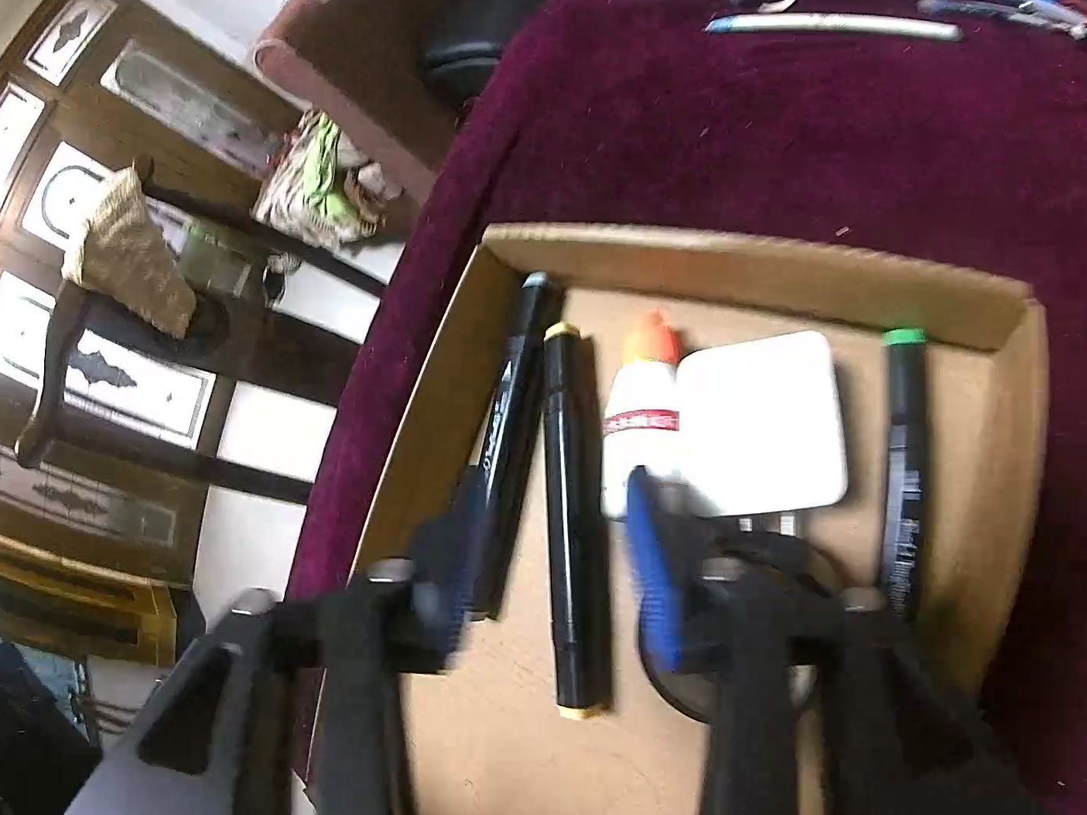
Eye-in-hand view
Query: quick one: does the cardboard box at 480,709 move right or left to get to the orange cap at 652,342?
Result: right
Query: To get the cardboard box at 480,709 to the orange cap at 652,342, which way does it have to go in the frame: down or up?
Result: up
Query: Check this for me: is the orange cap at 652,342 narrower than 0.04 m? Reply YES or NO.
Result: YES
